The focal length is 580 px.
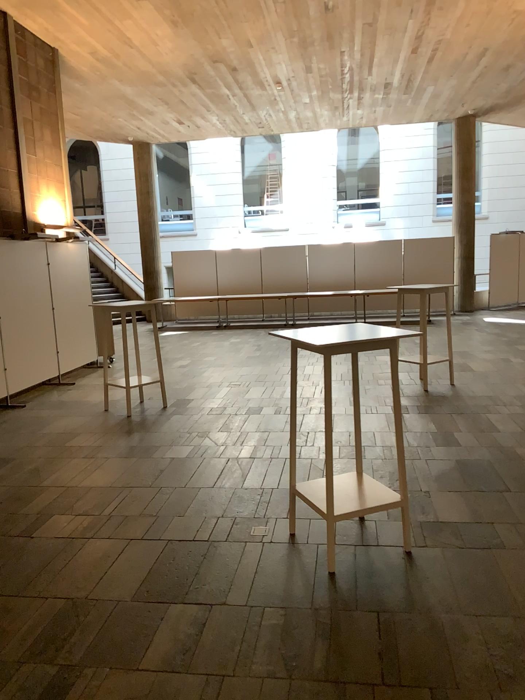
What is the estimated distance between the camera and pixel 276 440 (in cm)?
497

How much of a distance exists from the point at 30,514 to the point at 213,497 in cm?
117

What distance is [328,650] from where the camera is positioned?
234 cm

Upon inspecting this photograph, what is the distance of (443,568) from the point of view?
9.51 ft

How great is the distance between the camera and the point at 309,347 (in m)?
2.93

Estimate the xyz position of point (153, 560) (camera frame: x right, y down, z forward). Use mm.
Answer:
(-578, 1166, 3111)

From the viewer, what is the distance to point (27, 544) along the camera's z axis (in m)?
3.33

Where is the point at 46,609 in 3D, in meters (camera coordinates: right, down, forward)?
(-0.99, 1.24, 2.70)

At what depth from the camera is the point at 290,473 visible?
3.26 meters

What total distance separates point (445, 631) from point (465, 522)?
1.04m

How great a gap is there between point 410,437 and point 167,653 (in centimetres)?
307

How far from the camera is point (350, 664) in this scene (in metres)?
2.26

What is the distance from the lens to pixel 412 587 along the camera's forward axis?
2.75 metres

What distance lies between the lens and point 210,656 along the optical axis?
7.68 feet

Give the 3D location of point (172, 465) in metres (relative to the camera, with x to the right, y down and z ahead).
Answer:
(-0.69, 0.96, 4.54)

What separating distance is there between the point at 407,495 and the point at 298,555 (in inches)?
39.3
